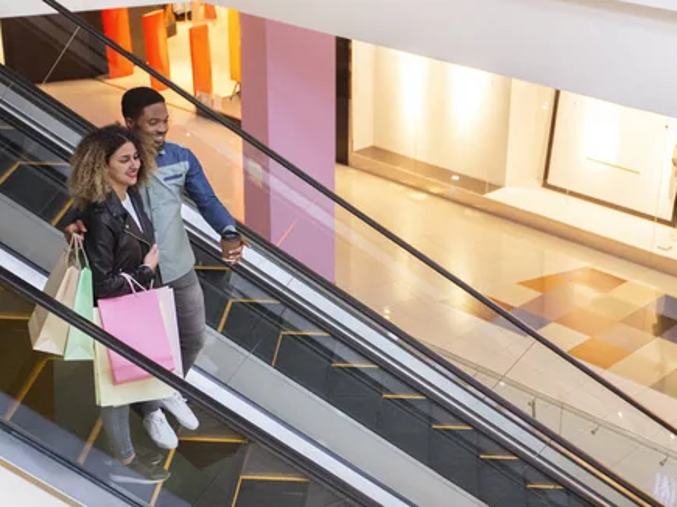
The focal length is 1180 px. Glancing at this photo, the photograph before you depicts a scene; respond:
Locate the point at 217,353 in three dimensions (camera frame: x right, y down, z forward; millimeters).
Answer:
(-642, 531, 6249)

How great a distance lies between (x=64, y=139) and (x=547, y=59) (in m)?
2.97

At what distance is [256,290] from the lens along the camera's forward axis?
6.89 m

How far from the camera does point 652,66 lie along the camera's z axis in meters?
6.75

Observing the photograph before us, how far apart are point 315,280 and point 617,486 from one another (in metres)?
2.66

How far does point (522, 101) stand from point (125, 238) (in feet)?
35.8

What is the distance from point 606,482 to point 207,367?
3.11 meters

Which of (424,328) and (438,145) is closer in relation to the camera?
(424,328)

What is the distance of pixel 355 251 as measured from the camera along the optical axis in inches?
413

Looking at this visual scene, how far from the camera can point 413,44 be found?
820 cm

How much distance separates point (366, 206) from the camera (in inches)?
603

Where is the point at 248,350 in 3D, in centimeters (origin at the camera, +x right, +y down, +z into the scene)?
(-50, 54, 656)

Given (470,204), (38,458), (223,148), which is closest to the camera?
(38,458)

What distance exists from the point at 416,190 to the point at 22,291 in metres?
12.0

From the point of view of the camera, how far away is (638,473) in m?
8.26

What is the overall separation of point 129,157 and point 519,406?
4.27m

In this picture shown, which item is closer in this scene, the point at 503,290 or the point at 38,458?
the point at 38,458

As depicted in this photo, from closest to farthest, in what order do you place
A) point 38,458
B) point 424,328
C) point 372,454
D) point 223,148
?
point 38,458 < point 372,454 < point 223,148 < point 424,328

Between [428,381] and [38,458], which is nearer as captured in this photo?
[38,458]

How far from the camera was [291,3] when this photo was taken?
29.4 feet

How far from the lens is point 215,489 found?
5.05 meters

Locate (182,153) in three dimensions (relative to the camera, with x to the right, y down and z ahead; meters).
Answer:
(-0.74, -0.47, 5.59)

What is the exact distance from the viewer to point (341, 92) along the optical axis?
1687 centimetres
